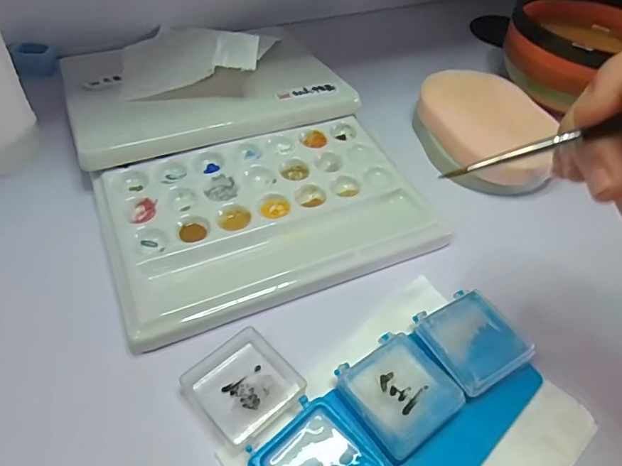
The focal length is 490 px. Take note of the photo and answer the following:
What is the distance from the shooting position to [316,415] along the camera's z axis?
0.668 feet

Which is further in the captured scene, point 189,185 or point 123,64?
point 123,64

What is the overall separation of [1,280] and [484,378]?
0.318 meters

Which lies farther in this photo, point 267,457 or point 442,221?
point 442,221

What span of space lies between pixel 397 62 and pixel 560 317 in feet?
1.013

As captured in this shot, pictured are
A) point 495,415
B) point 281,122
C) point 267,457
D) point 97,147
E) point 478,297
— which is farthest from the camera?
point 281,122

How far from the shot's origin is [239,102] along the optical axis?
32.6 centimetres

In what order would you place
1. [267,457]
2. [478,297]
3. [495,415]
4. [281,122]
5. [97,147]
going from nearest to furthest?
[267,457]
[495,415]
[478,297]
[97,147]
[281,122]

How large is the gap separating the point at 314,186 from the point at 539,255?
13.4 cm

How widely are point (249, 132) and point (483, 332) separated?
0.611 ft

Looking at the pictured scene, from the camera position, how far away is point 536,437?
21.3cm

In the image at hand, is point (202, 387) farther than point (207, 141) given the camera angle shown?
No

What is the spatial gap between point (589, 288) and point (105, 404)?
0.317m

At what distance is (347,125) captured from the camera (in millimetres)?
336

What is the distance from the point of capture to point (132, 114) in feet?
0.998

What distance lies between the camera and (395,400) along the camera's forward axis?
202mm

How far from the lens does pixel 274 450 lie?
193mm

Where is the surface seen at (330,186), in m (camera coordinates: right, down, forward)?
(0.012, -0.028, 0.297)

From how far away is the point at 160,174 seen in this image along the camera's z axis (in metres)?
0.294

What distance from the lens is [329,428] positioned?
202mm

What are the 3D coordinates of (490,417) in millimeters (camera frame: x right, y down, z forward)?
(80, 82, 217)

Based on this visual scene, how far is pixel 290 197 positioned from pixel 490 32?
309 mm

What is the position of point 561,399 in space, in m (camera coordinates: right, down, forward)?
(0.115, 0.077, 0.225)
